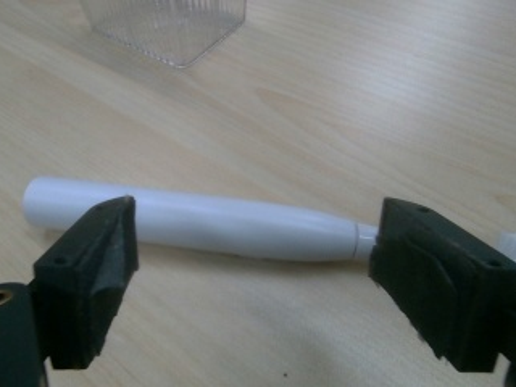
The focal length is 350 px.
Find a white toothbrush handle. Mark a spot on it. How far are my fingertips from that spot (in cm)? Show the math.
Where the fingertips would meet: pixel (251, 213), depth ≈ 11.2 cm
White toothbrush handle: pixel (223, 224), depth ≈ 15.4 cm
Ahead = object depth - fingertip depth = 15.4 - 11.2 = 4.2 cm
Right of the fingertips ≈ -0.9 cm
Down from the fingertips ≈ 0.7 cm
Total distance = √(ahead² + right² + down²) = √(4.2² + (-0.9)² + 0.7²) = 4.4 cm
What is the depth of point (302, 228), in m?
0.152
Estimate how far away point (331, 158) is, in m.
0.195
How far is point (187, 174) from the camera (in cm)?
19.2
